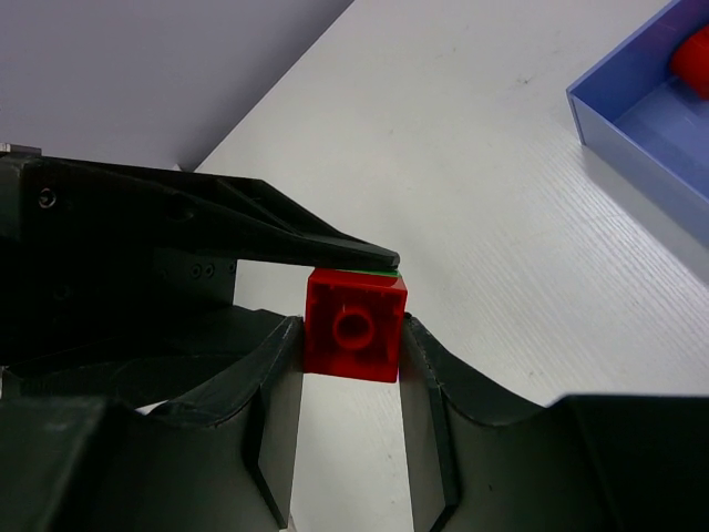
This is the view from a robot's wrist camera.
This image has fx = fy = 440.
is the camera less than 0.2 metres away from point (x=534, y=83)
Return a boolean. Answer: False
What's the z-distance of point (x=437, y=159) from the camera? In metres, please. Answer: 0.430 metres
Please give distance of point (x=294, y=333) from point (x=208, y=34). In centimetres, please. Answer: 57.8 centimetres
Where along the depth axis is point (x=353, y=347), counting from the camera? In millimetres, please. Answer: 137 millimetres
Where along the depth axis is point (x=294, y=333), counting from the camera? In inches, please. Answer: 4.9 inches
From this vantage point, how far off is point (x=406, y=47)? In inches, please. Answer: 19.5 inches
